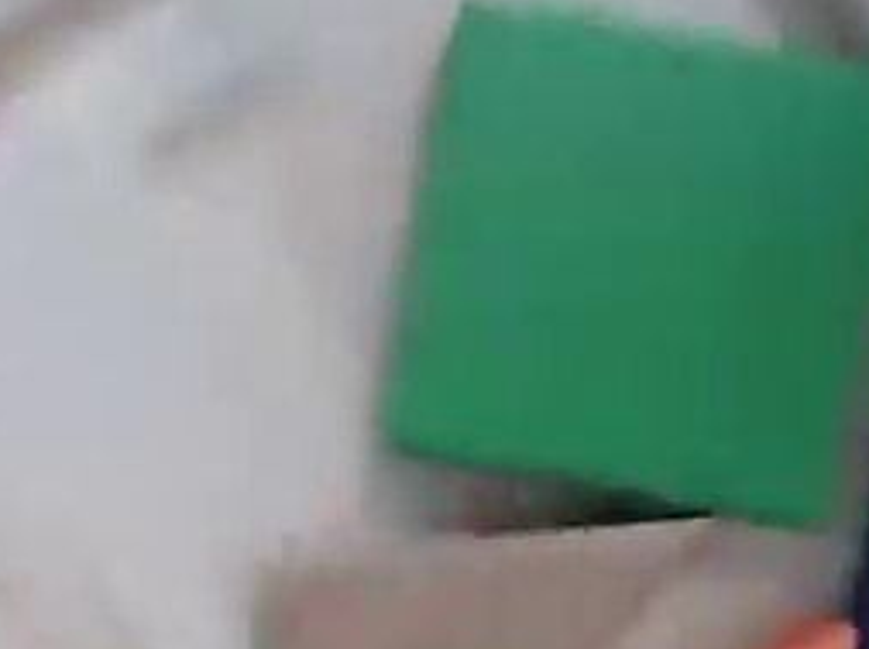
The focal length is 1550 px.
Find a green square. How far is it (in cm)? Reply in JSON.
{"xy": [650, 211], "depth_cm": 11.8}
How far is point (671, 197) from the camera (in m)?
0.118
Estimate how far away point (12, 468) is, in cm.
12.5
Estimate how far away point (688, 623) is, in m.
0.127
